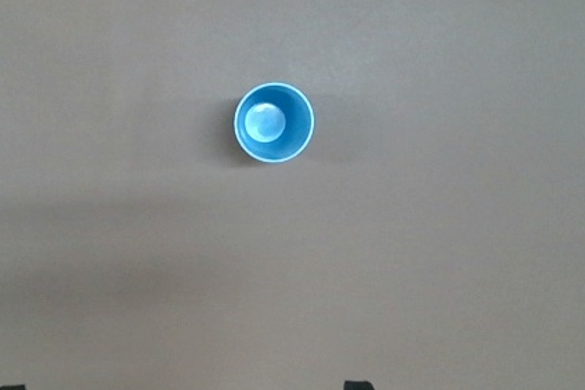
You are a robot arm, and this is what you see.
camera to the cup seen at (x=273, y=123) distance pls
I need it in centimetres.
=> 62.5 cm or so.
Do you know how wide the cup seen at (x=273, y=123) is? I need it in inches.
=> Approximately 3.5 in.
